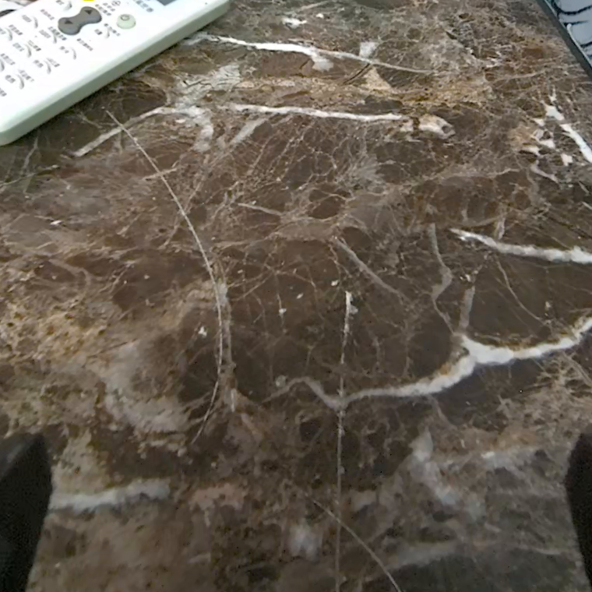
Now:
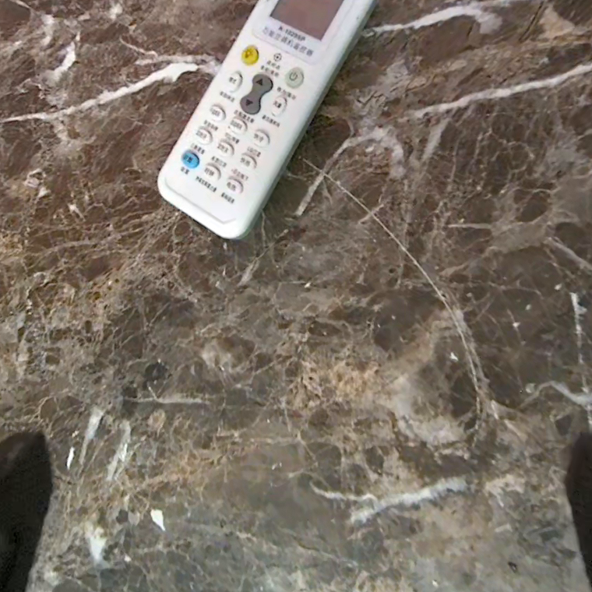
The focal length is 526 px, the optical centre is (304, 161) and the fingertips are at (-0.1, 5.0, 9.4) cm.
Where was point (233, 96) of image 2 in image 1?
[53, 16]
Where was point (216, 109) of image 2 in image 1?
[30, 18]
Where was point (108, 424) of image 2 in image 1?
out of view
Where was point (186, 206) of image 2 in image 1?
out of view
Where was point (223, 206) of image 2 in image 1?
out of view
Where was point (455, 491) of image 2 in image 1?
[150, 499]
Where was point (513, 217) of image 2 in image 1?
[305, 211]
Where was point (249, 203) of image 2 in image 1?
[23, 105]
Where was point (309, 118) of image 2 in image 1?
[128, 66]
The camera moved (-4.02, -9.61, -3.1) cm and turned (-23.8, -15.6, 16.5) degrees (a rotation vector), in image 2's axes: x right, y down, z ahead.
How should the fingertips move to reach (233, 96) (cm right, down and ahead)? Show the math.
Match in image 1: (53, 16)
Lens distortion: small
Without the rotation = (53, 16) rotated by (23.8, 15.6, -16.5) degrees = (117, -160)
Disparity in y = -160 - 96 = -256 px
Pixels from centre = -160 - 161 = -321 px
Depth = (focal length * move down - pixels from centre * move ahead) / disparity = (526 * (-9.61) - (-321) * (-3.1)) / (-256) = (-5054.86 - 995.1) / (-256) = -6049.96 / (-256) = 23.6 cm
Right of the camera: about -3.2 cm
Down from the camera: about -2.7 cm
From the fingertips = (right, down, depth) - fingertips = (-3.2, -2.7, 23.6) - (-0.1, 5.0, 9.4) = (-3.1, -7.7, 14.2) cm
Between the fingers? no
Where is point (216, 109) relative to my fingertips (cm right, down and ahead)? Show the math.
Match in image 1: (30, 18)
Lens distortion: small
Without the rotation = (30, 18) rotated by (23.8, 15.6, -16.5) degrees = (98, -147)
Disparity in y = -147 - 109 = -256 px
Pixels from centre = -147 - 161 = -308 px
Depth = (focal length * move down - pixels from centre * move ahead) / disparity = (526 * (-9.61) - (-308) * (-3.1)) / (-256) = (-5054.86 - 954.8) / (-256) = -6009.66 / (-256) = 23.5 cm
Right of the camera = (x - centre x) * depth / focal length = (216 - 304) * 23.5 / 526 = -3.9 cm
Down from the camera = (y - centre y) * depth / focal length = (109 - 161) * 23.5 / 526 = -2.3 cm
From the fingertips = (right, down, depth) - fingertips = (-3.9, -2.3, 23.5) - (-0.1, 5.0, 9.4) = (-3.8, -7.3, 14.1) cm
Between the fingers? no
